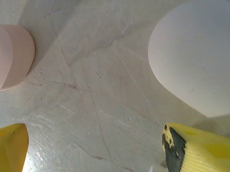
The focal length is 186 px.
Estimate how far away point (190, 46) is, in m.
0.07
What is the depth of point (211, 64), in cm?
6.6
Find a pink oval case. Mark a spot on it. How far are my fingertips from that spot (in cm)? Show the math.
Where the fingertips would meet: at (94, 133), depth ≈ 9.3 cm
Pink oval case: at (6, 63), depth ≈ 13.8 cm
Ahead = object depth - fingertip depth = 13.8 - 9.3 = 4.5 cm
Right of the fingertips ≈ -6.5 cm
Down from the fingertips ≈ -3.5 cm
Distance = sqrt(ahead^2 + right^2 + down^2) = sqrt(4.5^2 + (-6.5)^2 + (-3.5)^2) = 8.6 cm
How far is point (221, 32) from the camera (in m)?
0.06
